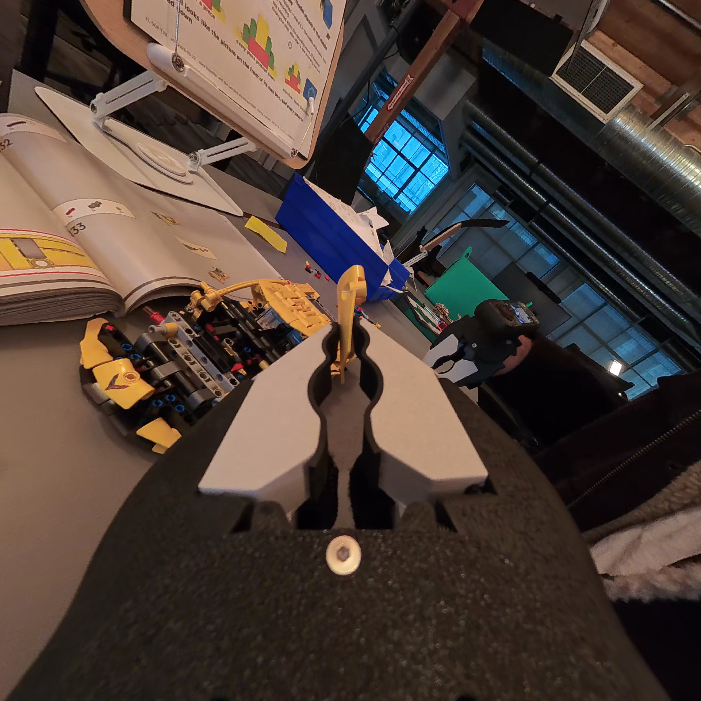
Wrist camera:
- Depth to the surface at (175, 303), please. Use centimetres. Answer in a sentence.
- The range from the camera to the surface at (175, 303) is 26 centimetres.
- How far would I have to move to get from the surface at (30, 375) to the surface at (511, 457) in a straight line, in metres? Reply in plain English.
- Straight-line distance, the surface at (30, 375) to the surface at (511, 457): 0.22 metres.
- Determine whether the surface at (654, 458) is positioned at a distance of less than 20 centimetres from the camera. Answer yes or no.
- No.
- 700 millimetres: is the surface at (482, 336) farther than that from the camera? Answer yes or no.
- No.
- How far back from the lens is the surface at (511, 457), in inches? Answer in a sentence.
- Measured from the camera, the surface at (511, 457) is 3 inches away.
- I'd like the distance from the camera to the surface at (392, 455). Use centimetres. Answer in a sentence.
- From the viewpoint of this photo, the surface at (392, 455) is 7 centimetres away.
